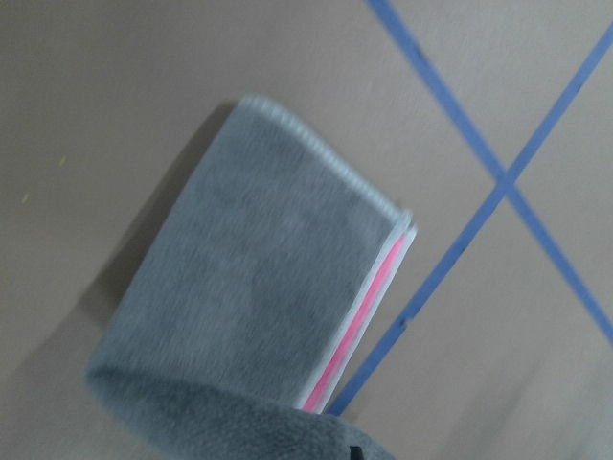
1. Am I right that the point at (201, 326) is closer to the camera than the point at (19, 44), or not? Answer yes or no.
no
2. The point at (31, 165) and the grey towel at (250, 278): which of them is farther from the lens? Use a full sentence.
Of the pair the point at (31, 165) and the grey towel at (250, 278), the one farther out is the grey towel at (250, 278).
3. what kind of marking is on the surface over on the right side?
two crossing blue lines
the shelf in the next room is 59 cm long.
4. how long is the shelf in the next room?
59 cm
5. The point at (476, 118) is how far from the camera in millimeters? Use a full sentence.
From the look of it, the point at (476, 118) is 261 mm from the camera.
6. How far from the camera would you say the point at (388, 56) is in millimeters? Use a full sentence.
The picture puts the point at (388, 56) at a depth of 233 mm.
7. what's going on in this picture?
a folded grey-blue cloth with a bright pink strip along one edge is lying on a pale surface marked with crossing blue lines.
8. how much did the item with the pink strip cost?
i can't tell its price from the photo.
